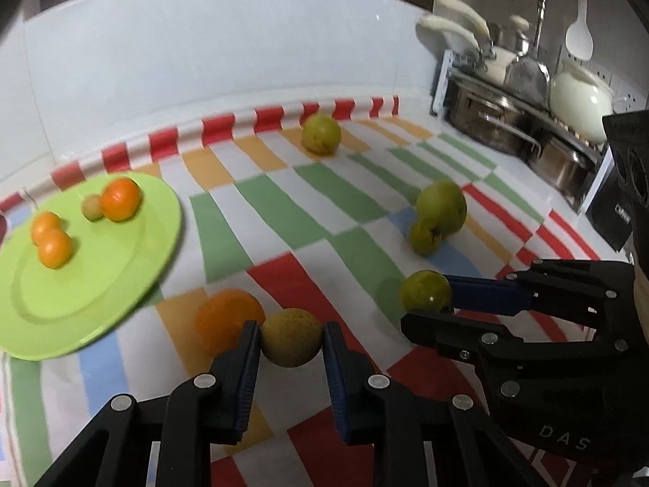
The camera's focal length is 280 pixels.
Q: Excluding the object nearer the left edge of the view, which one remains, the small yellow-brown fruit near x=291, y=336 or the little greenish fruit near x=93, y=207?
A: The small yellow-brown fruit
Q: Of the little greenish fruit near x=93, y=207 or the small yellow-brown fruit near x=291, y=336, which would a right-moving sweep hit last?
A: The small yellow-brown fruit
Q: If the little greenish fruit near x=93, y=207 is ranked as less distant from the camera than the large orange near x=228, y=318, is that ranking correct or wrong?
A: Wrong
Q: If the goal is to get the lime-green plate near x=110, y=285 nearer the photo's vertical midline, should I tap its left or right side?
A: Left
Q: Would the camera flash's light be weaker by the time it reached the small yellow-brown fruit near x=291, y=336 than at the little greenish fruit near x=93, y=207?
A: No
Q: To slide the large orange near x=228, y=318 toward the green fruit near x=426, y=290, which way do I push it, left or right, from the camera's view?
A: Right
